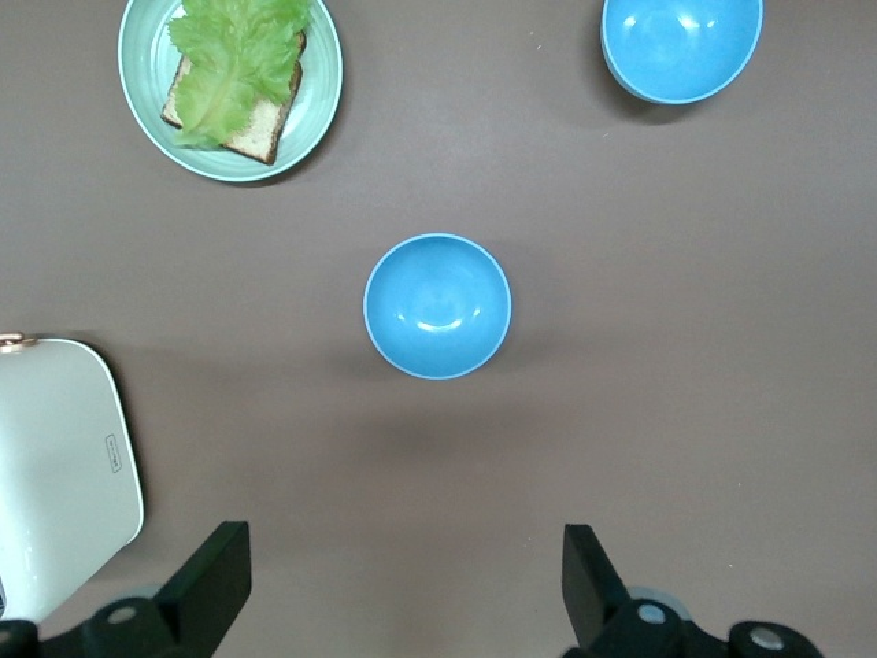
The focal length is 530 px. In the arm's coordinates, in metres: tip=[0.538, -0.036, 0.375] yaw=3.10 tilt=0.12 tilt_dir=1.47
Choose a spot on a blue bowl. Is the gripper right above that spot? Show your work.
Blue bowl: pixel (436, 300)
Going straight down, the gripper lands at: (434, 319)
Error right in the picture: about 0.002 m
Error up in the picture: about 0.018 m
Picture right, in the arm's axes = (cos(yaw), sin(yaw)) = (cos(3.10), sin(3.10)) = (-0.999, 0.042)
Picture up, in the arm's axes = (-sin(yaw), cos(yaw)) = (-0.042, -0.999)
Move = error right * picture right + error up * picture up = 0.002 * (-0.999, 0.042) + 0.018 * (-0.042, -0.999) = (-0.003, -0.018) m
Goal = tip + move = (0.538, -0.036) + (-0.003, -0.018) = (0.535, -0.054) m
Length of the move = sqrt((-0.003)^2 + (-0.018)^2) = 0.018 m
Lined up (within 0.02 m)? 0.018 < 0.02, so yes
